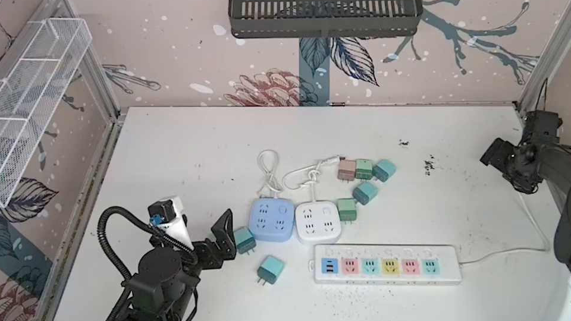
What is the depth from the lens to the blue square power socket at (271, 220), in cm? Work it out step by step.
Real size ≈ 10.7 cm
Edge pixels: (271, 197), (271, 244)
Size in pixels = 244 - 197 = 47 px
Focal length ≈ 430 px
Depth = focal length × real size / size in pixels = 430 × 10.7 / 47 = 97.9 cm
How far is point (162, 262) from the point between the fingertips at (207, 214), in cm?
20.1
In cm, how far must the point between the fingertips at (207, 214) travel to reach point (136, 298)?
22.8
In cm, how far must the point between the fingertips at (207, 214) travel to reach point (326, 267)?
28.0
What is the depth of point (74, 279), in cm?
92.6
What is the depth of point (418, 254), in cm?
91.7
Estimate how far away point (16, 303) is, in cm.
86.7
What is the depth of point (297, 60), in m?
1.164
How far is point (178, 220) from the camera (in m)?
0.683
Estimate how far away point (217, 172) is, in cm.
110.0
